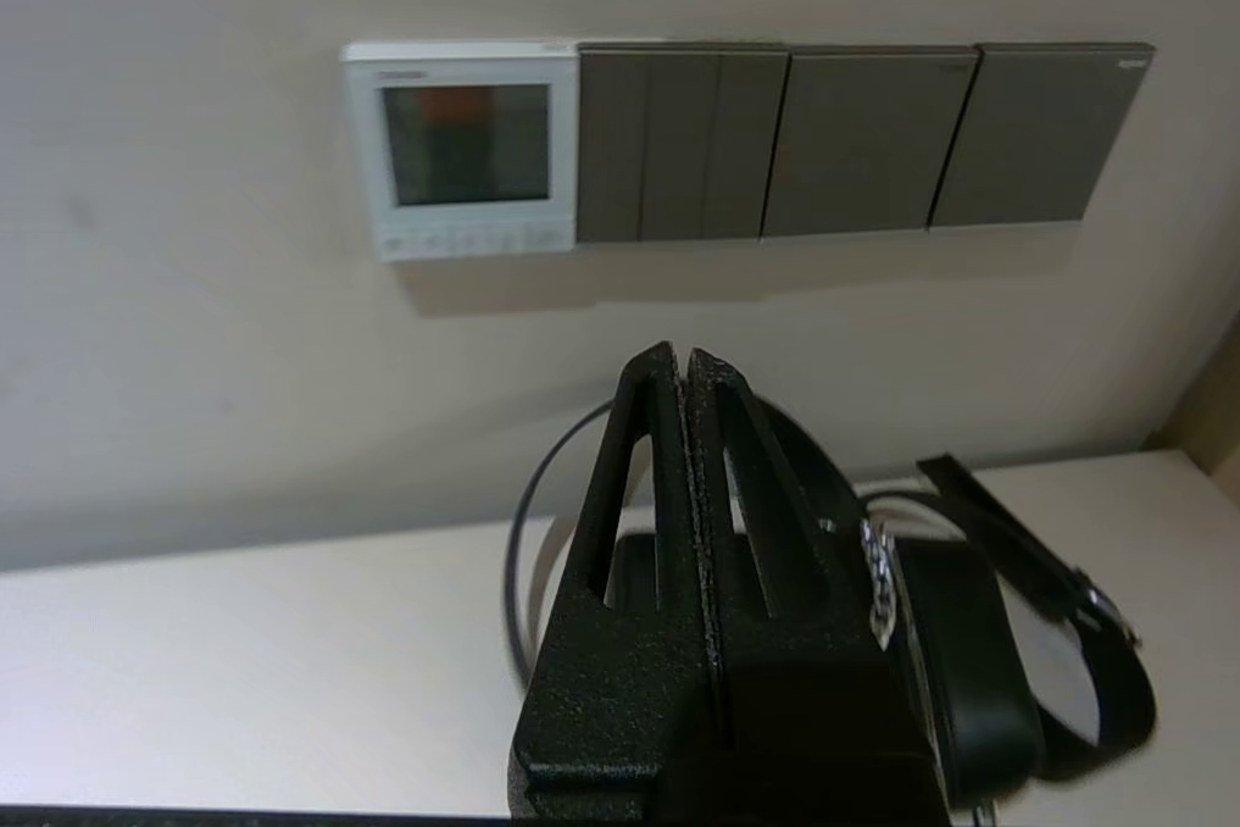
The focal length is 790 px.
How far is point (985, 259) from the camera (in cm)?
42.5
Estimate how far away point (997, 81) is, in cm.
33.8
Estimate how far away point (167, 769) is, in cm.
35.1
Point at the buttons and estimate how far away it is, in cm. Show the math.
Position in the image: (471, 239)
Opposite edges: (374, 245), (570, 234)
Apparent span = √((570 − 374)² + (245 − 234)²) = 196 px
Real span ≈ 8.4 cm
Distance = focal length × real span / apparent span = 790 × 8.4 / 196 = 33.9 cm
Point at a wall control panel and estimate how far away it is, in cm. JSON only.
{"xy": [462, 148], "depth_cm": 31.8}
